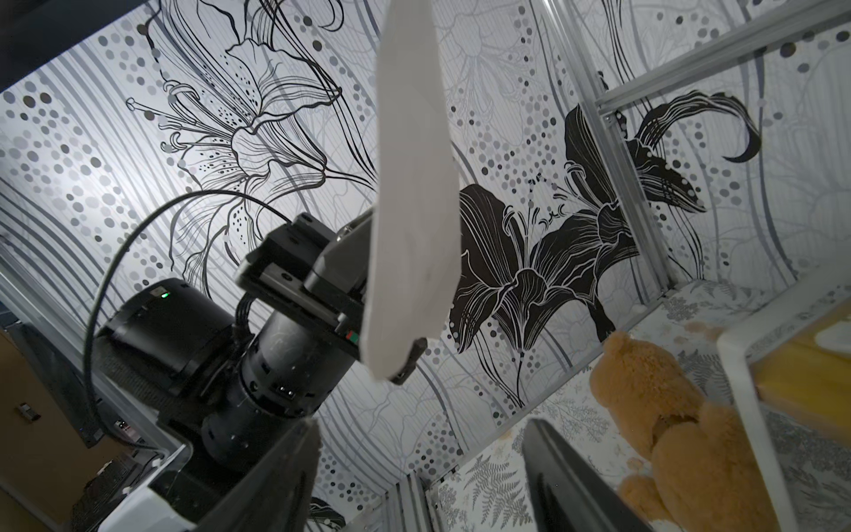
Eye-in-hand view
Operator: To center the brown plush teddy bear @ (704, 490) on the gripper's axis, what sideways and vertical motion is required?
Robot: right by 0.300 metres, down by 0.252 metres
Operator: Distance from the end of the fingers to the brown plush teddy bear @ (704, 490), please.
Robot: 0.410 metres
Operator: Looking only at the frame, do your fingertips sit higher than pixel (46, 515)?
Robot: yes
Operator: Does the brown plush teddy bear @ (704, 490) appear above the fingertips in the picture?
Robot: no
